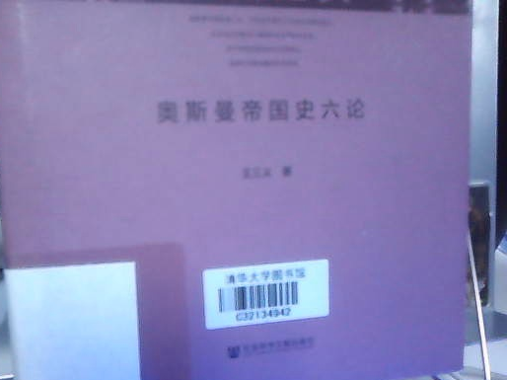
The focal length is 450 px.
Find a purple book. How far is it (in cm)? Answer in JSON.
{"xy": [222, 197], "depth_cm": 12.1}
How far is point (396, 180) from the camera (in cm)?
13.2
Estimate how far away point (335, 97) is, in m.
0.12
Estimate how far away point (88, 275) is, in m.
0.12
